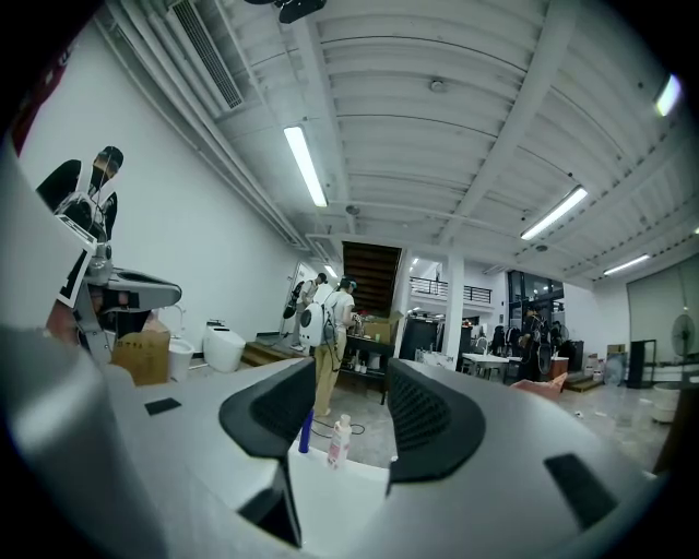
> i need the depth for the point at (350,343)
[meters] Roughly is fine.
2.27 meters or so.
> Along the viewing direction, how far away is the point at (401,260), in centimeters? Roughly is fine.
About 379 centimeters.
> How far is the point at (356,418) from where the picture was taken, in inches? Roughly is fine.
The point at (356,418) sits about 59 inches away.
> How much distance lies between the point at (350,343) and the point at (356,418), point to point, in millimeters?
Around 997 millimeters.
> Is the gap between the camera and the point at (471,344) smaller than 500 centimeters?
yes
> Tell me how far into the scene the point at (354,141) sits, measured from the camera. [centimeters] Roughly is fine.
It's about 154 centimeters away.
